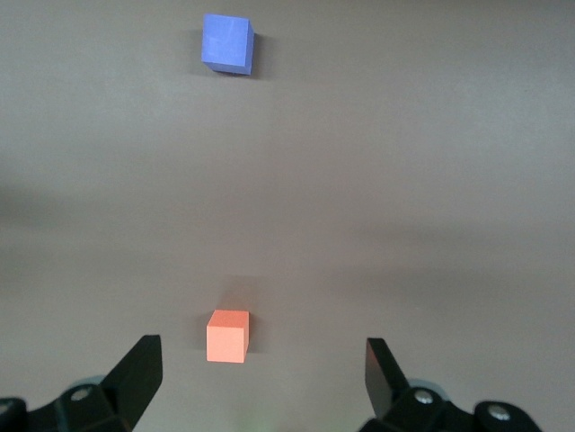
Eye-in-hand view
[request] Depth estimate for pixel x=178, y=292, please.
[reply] Along the camera's viewing axis, pixel x=178, y=292 is 0.606 metres out.
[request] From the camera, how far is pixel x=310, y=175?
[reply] From the lens, pixel x=310, y=175 is about 0.560 metres away.
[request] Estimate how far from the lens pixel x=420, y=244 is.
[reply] The distance between the lens and pixel x=420, y=244 is 0.581 metres.
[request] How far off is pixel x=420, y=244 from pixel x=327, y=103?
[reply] The segment joining pixel x=327, y=103 and pixel x=420, y=244 has a length of 0.276 metres.
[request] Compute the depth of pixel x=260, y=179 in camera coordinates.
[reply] The distance between the camera and pixel x=260, y=179 comes out to 0.562 metres.
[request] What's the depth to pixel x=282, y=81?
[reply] Relative to the camera, pixel x=282, y=81 sits at a depth of 0.530 metres.
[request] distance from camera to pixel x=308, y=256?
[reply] Pixel x=308, y=256 has a depth from the camera of 0.588 metres.
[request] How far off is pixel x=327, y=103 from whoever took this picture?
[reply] The distance between the camera and pixel x=327, y=103 comes out to 0.536 metres.
